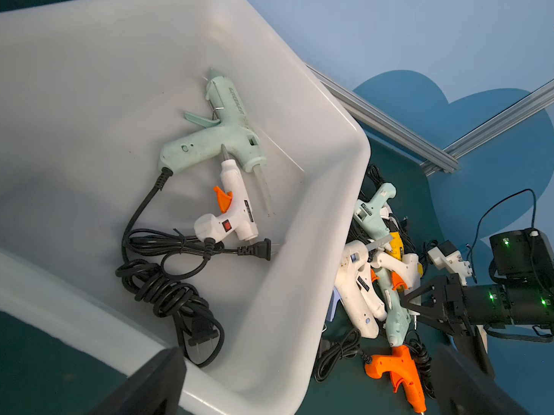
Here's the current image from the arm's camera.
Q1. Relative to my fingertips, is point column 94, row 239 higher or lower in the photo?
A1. In the photo, point column 94, row 239 appears higher than the fingertips.

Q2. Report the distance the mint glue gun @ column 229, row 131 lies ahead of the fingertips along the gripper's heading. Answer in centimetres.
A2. Approximately 28.3 cm.

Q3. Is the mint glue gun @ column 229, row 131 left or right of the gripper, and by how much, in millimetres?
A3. 110 mm left or so.

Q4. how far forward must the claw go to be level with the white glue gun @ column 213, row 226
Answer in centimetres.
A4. Approximately 15.5 cm.

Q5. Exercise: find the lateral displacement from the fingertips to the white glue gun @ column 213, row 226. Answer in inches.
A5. Roughly 3.8 in left for the white glue gun @ column 213, row 226.

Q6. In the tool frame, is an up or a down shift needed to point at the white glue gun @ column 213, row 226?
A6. In the gripper's own frame, the vertical direction toward the white glue gun @ column 213, row 226 is down.

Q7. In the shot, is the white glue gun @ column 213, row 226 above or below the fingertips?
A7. The white glue gun @ column 213, row 226 appears above the fingertips in the shot.

